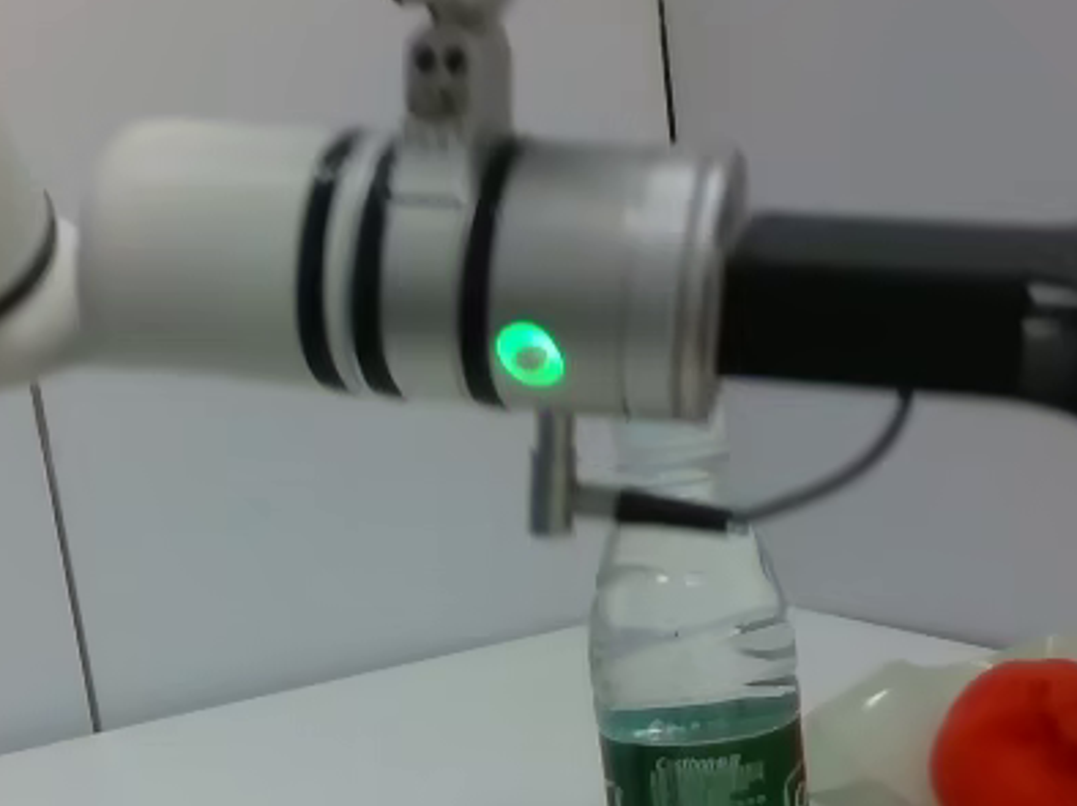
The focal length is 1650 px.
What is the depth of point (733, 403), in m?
1.006
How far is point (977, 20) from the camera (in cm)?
77.8
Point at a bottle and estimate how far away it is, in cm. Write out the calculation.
Location: (690, 632)
Endpoints: (608, 773), (802, 756)
Size in pixels = √((802 - 608)² + (773 - 756)²) = 195 px
True size ≈ 5.5 cm
Distance from the camera = focal length · true size / size in pixels = 1650 · 5.5 / 195 = 46.5 cm
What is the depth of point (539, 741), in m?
0.786
